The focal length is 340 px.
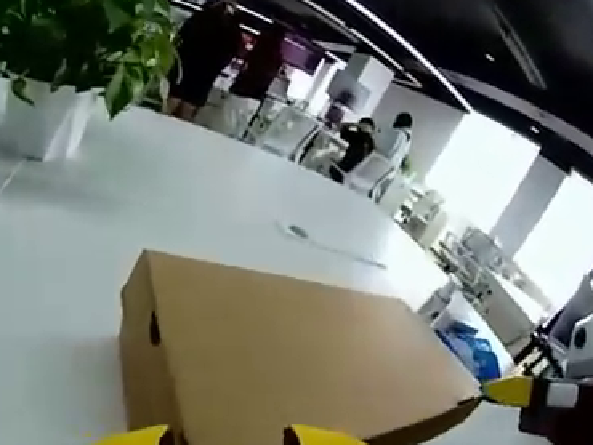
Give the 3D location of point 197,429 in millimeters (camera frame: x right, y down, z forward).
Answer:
(-35, 78, 106)

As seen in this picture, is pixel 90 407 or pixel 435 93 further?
pixel 435 93

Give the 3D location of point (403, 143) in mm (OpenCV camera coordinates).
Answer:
(1159, -871, 3462)

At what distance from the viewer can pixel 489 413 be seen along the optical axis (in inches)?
18.19

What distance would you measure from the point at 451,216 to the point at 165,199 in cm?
539.1

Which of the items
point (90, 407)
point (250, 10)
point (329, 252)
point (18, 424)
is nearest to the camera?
point (18, 424)

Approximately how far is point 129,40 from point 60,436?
475 millimetres

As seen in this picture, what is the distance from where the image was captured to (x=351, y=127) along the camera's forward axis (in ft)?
11.599

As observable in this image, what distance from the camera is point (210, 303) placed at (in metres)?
0.181

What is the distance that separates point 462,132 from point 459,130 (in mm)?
77

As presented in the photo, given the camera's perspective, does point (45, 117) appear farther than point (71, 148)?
No

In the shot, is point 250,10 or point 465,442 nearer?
point 465,442

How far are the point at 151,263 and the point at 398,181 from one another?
4.440 meters

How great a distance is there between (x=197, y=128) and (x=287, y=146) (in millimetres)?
1925

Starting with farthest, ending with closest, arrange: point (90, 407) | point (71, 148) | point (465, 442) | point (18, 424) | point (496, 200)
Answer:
1. point (496, 200)
2. point (71, 148)
3. point (465, 442)
4. point (90, 407)
5. point (18, 424)

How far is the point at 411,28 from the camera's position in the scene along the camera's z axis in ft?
15.074

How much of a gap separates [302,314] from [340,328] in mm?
33

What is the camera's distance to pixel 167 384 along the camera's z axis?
126 mm

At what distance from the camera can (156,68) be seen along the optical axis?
465 mm

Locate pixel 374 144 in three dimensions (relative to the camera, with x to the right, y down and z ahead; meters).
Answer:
(0.777, -0.773, 3.226)

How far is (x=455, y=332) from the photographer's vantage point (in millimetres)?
546

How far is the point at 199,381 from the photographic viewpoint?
0.129 meters

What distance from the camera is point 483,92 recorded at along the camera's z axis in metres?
4.663
